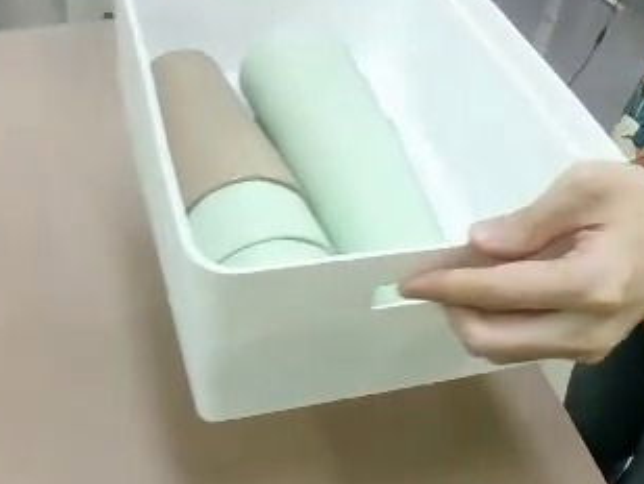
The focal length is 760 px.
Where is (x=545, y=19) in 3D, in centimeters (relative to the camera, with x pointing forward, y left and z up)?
(232.4, -73.2, 74.2)

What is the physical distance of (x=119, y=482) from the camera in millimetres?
512

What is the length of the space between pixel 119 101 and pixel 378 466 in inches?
21.48

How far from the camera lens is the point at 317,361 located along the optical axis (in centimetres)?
38.4

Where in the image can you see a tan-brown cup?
(215, 128)

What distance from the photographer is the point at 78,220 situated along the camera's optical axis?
27.90 inches

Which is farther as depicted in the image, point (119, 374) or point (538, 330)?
point (119, 374)

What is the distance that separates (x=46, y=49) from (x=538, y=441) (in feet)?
2.569

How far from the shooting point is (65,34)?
0.979 meters

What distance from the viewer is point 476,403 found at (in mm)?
615

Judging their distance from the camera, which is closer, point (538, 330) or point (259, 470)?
point (538, 330)

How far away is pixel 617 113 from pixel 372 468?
285.4cm

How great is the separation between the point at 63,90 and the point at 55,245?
280 mm

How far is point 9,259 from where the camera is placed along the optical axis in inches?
25.92

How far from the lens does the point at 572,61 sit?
3.301 m

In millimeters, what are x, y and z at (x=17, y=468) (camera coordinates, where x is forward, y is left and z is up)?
(505, 227, -165)

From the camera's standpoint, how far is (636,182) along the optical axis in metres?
0.304
